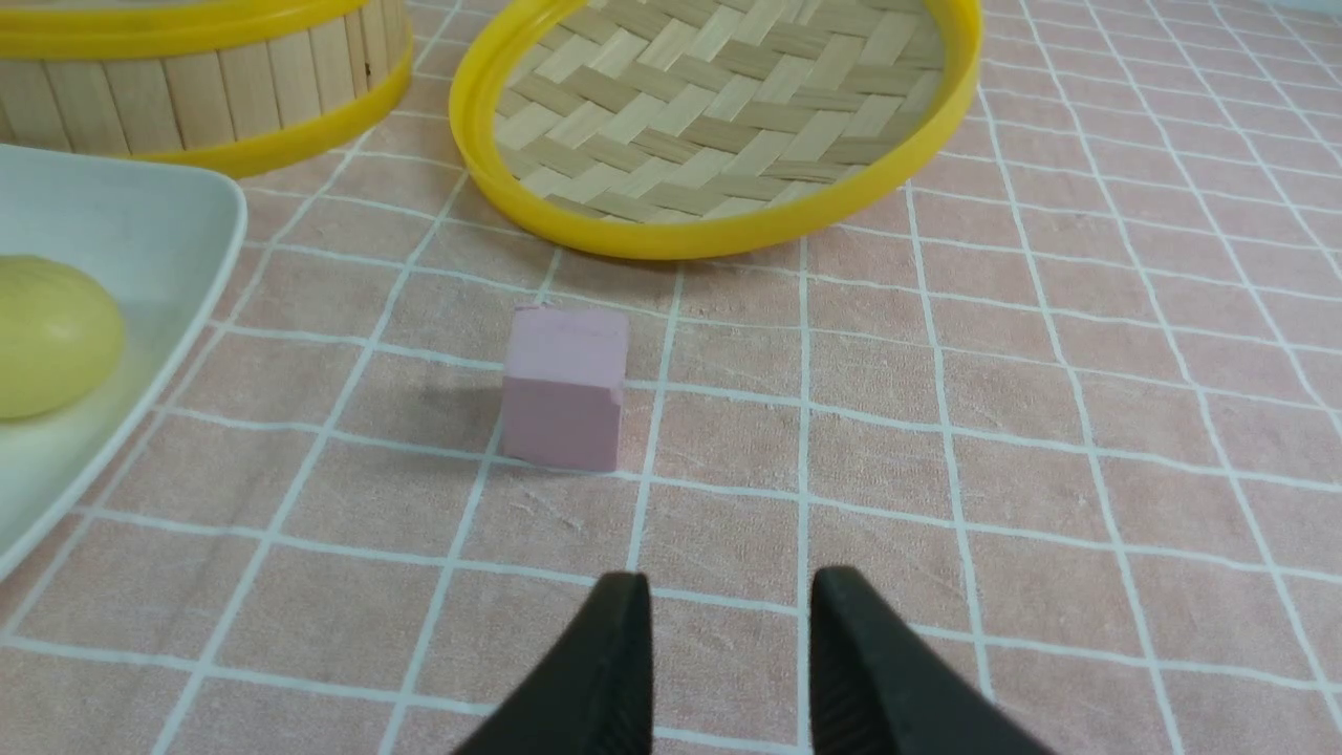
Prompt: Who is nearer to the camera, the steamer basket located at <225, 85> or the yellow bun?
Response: The yellow bun

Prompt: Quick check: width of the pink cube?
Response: Roughly 3.3 cm

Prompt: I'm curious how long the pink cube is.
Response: Roughly 4.7 cm

